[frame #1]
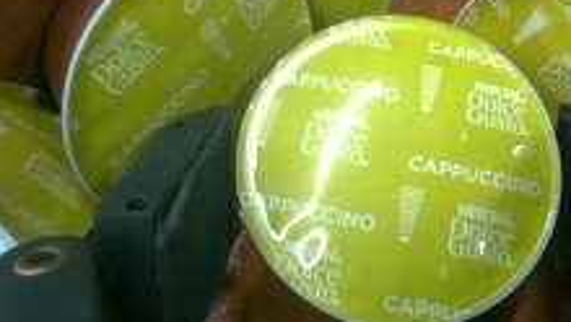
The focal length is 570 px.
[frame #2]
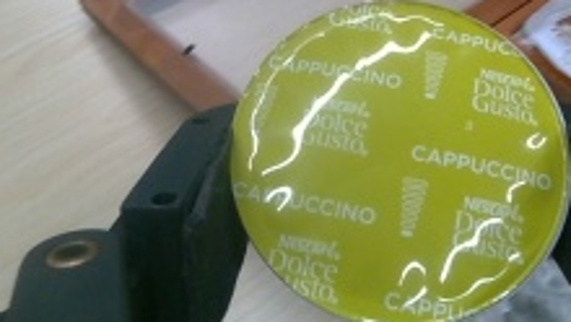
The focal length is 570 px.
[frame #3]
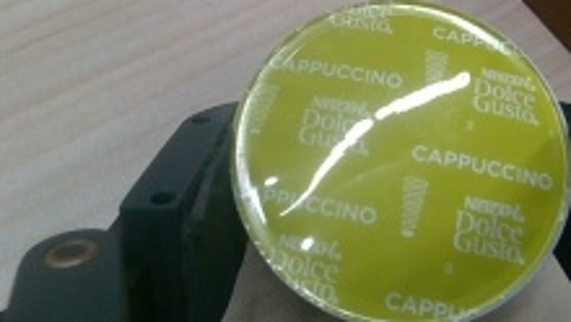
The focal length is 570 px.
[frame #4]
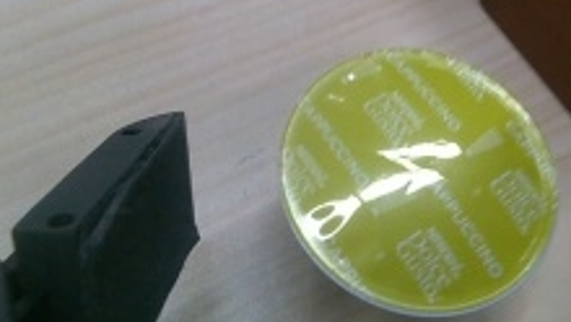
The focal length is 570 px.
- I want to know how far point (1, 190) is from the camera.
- 136 mm
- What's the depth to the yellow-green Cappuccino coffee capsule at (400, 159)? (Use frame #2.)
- 83 mm
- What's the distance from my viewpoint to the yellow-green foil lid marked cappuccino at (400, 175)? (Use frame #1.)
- 80 mm
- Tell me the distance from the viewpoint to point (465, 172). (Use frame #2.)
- 81 mm
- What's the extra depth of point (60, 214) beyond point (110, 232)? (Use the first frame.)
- 25 mm
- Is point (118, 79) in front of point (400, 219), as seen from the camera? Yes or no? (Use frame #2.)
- no
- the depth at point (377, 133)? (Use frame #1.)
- 81 mm
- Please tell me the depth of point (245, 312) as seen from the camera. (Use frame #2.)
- 238 mm
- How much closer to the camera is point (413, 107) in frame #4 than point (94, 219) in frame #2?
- 158 mm
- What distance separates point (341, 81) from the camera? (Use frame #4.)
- 111 mm
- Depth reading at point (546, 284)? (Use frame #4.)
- 134 mm
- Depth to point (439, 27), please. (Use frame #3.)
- 81 mm
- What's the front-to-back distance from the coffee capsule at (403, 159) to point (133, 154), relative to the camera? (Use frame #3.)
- 49 mm
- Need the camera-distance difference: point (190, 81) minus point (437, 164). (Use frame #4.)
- 48 mm
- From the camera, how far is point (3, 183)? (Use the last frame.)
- 137 mm
